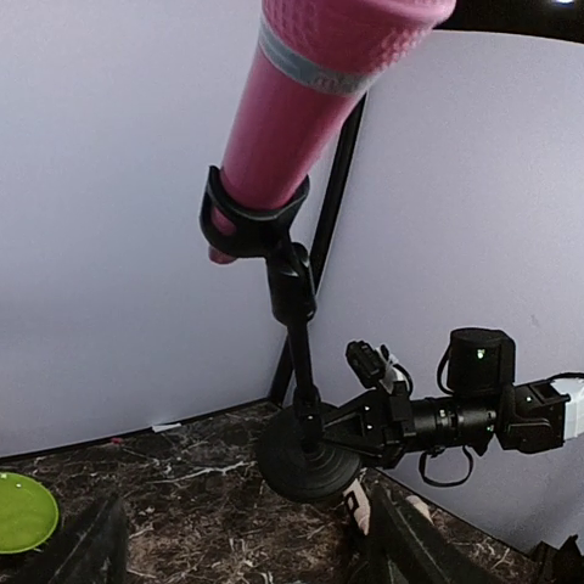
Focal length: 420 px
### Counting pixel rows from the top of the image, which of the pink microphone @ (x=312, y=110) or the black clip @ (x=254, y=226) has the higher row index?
the black clip

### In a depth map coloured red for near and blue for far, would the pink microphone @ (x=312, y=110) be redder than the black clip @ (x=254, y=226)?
yes

